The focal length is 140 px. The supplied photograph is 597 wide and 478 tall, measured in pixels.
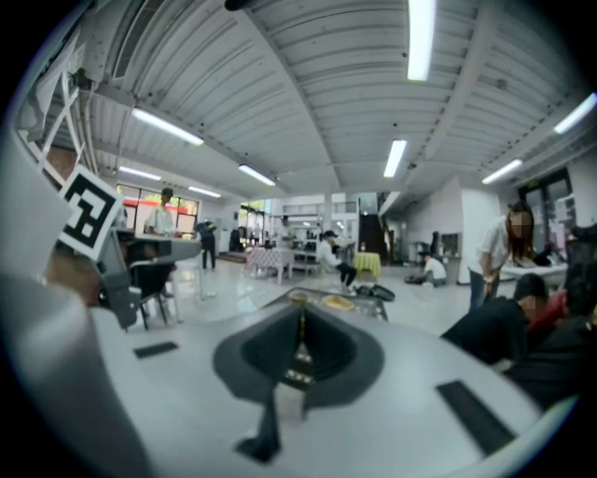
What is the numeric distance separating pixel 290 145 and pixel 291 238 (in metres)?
2.15

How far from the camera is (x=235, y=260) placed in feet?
15.77

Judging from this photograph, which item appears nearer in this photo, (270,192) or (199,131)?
(199,131)

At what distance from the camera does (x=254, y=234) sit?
5713 mm

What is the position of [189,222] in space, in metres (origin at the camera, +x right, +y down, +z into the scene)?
(-4.928, -0.471, 5.073)

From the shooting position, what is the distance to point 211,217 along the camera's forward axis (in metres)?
5.49

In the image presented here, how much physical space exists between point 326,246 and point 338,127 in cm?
202.4

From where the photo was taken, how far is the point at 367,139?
6.923ft

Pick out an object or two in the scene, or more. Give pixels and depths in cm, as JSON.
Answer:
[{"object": "table", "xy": [365, 306], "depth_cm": 70.3}]

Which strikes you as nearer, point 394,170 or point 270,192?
point 394,170

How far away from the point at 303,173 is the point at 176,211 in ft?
17.56

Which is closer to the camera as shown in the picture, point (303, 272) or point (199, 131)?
point (199, 131)

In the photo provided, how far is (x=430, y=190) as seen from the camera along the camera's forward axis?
11.321 ft

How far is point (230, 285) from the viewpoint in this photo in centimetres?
258.9

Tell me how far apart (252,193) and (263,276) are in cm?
338.4

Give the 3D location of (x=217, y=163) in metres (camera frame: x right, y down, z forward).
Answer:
(-2.123, -1.726, 2.935)

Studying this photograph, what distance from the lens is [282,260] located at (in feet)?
9.67

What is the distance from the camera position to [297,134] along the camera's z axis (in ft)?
7.16
